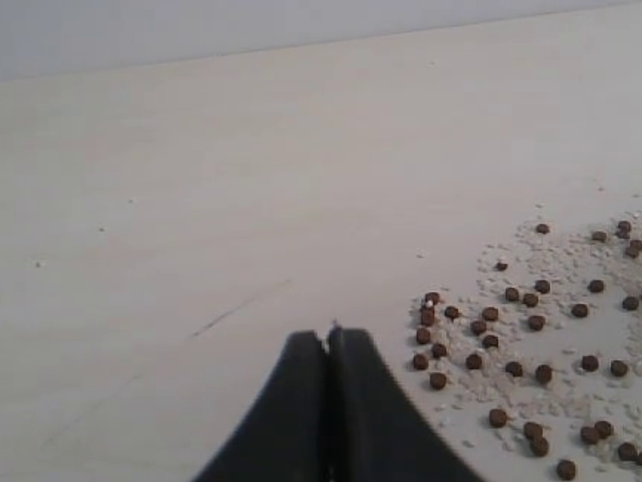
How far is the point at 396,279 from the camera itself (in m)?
0.41

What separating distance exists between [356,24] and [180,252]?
336mm

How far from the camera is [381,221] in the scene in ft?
1.47

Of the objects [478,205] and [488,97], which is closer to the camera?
[478,205]

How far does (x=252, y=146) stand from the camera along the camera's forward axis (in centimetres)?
53.5

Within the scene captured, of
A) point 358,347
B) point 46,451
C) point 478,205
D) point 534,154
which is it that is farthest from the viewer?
point 534,154

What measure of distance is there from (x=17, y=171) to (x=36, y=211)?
0.06m

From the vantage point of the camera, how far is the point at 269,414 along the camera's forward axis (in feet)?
0.30

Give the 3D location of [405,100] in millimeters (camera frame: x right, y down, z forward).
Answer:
(67, -112, 575)

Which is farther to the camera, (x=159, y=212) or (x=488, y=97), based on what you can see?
(x=488, y=97)

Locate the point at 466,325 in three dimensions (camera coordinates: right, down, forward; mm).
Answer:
(73, 42, 373)

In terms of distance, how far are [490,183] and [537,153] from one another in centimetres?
5.1

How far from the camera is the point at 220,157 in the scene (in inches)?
20.66

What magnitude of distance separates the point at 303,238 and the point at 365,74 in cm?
23.0

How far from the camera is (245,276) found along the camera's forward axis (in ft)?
1.37

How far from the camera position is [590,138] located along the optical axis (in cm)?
50.7

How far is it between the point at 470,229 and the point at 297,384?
1.152 ft

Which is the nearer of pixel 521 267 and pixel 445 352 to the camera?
pixel 445 352

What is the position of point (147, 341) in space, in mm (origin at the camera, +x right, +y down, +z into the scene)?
(-90, 52, 383)

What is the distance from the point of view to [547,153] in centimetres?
49.5

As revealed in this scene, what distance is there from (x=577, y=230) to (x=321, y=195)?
15.9cm

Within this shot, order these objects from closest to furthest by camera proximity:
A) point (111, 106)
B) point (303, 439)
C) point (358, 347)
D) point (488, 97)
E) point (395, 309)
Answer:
point (303, 439), point (358, 347), point (395, 309), point (488, 97), point (111, 106)

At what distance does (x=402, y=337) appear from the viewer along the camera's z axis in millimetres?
371
